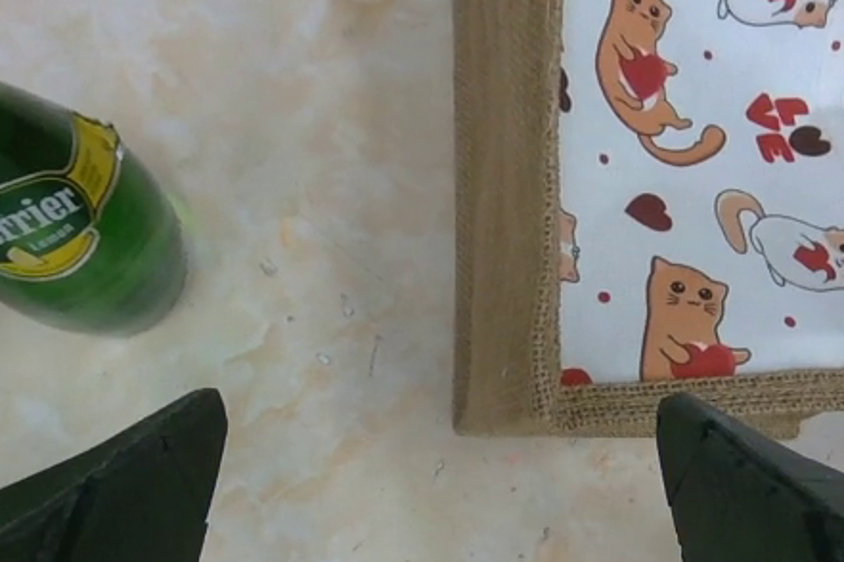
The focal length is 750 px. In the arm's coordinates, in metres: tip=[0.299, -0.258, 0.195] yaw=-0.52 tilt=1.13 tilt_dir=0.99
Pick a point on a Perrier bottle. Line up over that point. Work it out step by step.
Perrier bottle: at (46, 201)
Going straight down, the gripper lands at: (398, 466)
Error right in the picture ~ -0.101 m
Error up in the picture ~ 0.062 m
Picture right, in the arm's axes = (cos(yaw), sin(yaw)) = (cos(-0.52), sin(-0.52)) = (0.868, -0.497)
Picture up, in the arm's axes = (-sin(yaw), cos(yaw)) = (0.497, 0.868)
Move = error right * picture right + error up * picture up = -0.101 * (0.868, -0.497) + 0.062 * (0.497, 0.868) = (-0.057, 0.104) m
Goal = tip + move = (0.299, -0.258) + (-0.057, 0.104) = (0.242, -0.154) m
Length of the move = sqrt((-0.057)**2 + 0.104**2) = 0.119 m
Lined up before the move (within 0.02 m)? 0.119 >= 0.02, so no
